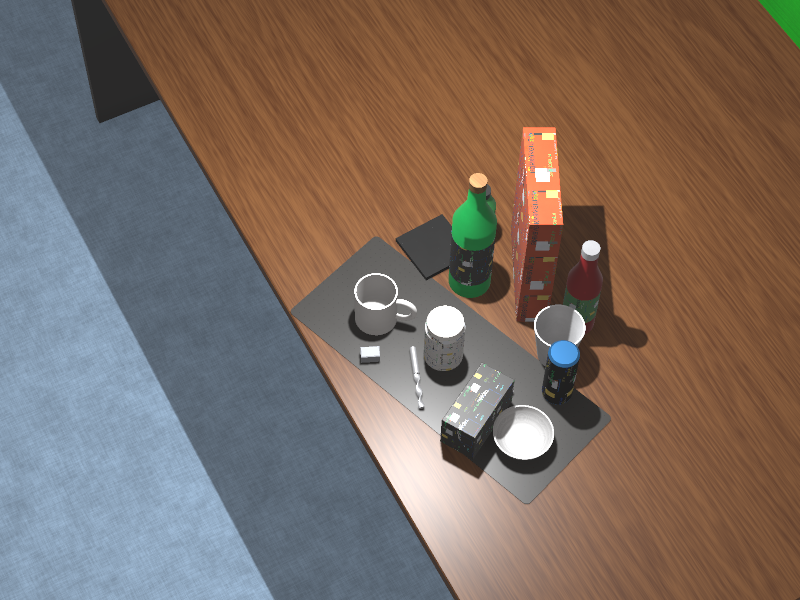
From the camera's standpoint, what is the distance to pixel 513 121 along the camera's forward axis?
3.280 meters

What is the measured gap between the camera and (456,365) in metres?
2.974

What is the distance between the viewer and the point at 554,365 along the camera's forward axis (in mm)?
2843

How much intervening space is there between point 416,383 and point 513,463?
22.1 centimetres

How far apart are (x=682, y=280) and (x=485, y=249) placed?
1.292 ft

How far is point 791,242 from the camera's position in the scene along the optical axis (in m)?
3.138

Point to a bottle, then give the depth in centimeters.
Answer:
(585,284), 289.7 centimeters

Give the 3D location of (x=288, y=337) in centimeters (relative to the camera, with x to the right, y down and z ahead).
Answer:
(-24.4, 8.2, 375.9)

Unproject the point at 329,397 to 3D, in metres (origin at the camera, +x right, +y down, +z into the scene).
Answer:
(-0.151, 0.209, 3.680)

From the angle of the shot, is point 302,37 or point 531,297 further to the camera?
point 302,37

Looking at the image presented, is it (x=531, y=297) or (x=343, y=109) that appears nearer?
(x=531, y=297)

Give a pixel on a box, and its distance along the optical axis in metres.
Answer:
(476, 410), 2.852 metres

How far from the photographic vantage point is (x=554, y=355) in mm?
2844

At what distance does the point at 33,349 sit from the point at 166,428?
14.11 inches

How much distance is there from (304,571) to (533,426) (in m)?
0.765

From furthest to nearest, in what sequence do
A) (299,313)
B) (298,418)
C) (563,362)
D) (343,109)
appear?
1. (298,418)
2. (343,109)
3. (299,313)
4. (563,362)

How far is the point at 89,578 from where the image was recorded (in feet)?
11.316

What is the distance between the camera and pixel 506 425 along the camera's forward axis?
2.915 m

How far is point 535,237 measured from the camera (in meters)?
2.816
